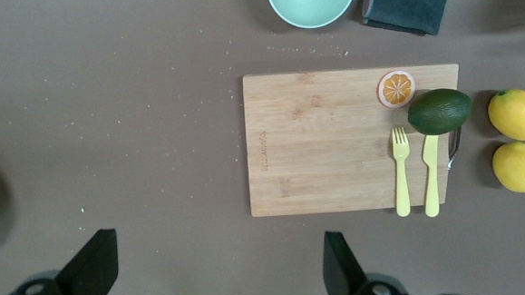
[request] Could you tell me the width of the orange slice near (396, 87)? Answer in inches. Roughly is fine. Return JSON.
[reply] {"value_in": 2}
[request] the depth at the orange slice near (396, 87)? Answer in inches. Roughly is fine. Return JSON.
[reply] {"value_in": 21}
